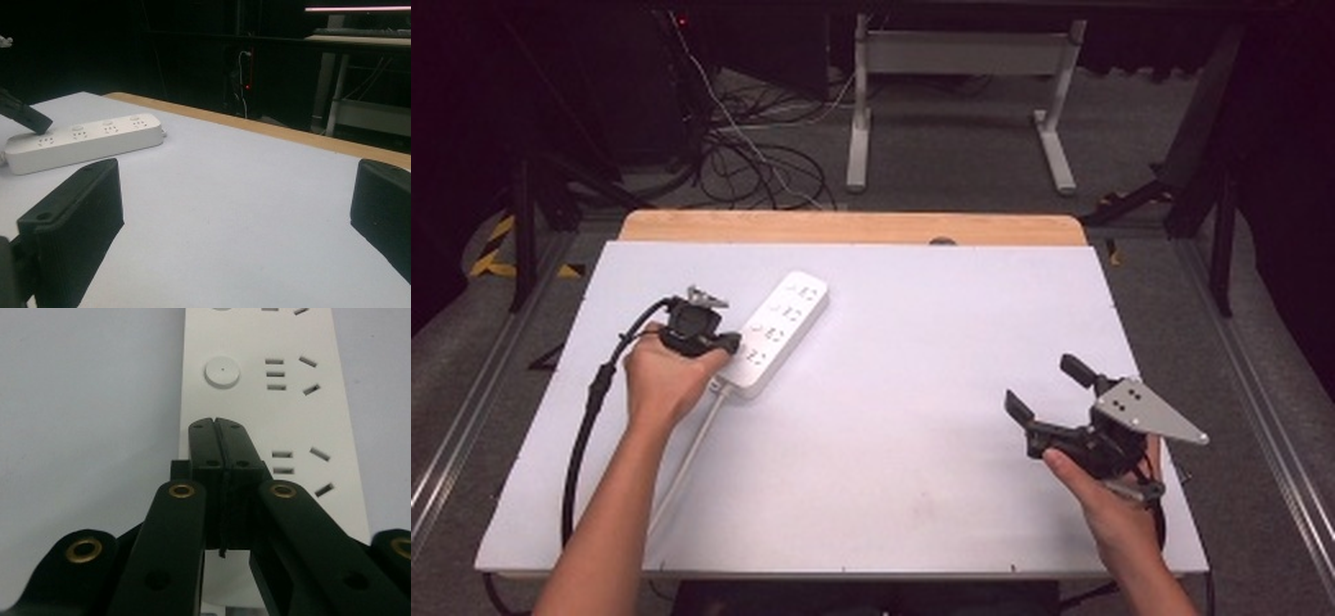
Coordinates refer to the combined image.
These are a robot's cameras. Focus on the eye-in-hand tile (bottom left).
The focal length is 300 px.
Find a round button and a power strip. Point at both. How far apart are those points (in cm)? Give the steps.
Round button: at (221, 371), depth: about 12.7 cm
Power strip: at (292, 403), depth: about 12.4 cm
Difference in the image plane: about 3.2 cm
Depth difference = 12.7 - 12.4 = 0.3 cm
Straight-line distance = sqrt(difference in the image plane^2 + depth difference^2) = sqrt(3.2^2 + 0.3^2) = 3.2 cm
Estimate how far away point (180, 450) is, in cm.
10.5
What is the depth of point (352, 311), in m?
0.18
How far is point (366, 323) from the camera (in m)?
0.18
